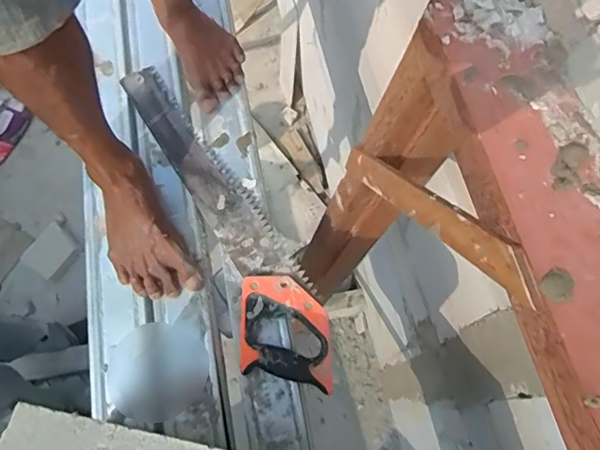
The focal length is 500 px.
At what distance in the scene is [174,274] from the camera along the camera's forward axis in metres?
0.672

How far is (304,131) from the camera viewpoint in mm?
2818

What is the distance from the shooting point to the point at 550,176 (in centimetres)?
37.9

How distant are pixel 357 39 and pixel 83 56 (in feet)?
2.737

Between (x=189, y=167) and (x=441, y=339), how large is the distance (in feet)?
2.226

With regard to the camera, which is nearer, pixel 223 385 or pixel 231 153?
pixel 223 385

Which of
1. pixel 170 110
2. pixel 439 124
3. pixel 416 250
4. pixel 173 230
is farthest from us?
pixel 416 250

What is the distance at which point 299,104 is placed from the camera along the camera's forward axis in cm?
289.9

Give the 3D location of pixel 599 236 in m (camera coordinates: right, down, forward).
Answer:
(0.219, 0.008, 0.366)

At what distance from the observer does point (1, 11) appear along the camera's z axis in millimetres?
357

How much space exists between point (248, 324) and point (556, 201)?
39.6cm

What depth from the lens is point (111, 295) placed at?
68.3 centimetres

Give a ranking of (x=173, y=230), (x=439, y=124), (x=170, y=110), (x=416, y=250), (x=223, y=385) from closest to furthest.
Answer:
(x=439, y=124) < (x=223, y=385) < (x=173, y=230) < (x=170, y=110) < (x=416, y=250)

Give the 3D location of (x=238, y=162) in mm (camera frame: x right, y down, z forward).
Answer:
(-92, -93, 743)

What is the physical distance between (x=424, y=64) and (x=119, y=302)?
49.4 cm

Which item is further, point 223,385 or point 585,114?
point 223,385

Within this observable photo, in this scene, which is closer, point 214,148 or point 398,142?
point 398,142

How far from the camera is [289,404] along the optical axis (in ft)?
2.046

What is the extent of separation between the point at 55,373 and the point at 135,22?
6.310 ft

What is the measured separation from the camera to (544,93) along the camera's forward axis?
41.3 centimetres

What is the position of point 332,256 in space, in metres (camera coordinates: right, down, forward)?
(0.056, 0.055, 0.866)

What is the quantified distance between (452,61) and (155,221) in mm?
429

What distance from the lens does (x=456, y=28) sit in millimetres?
427
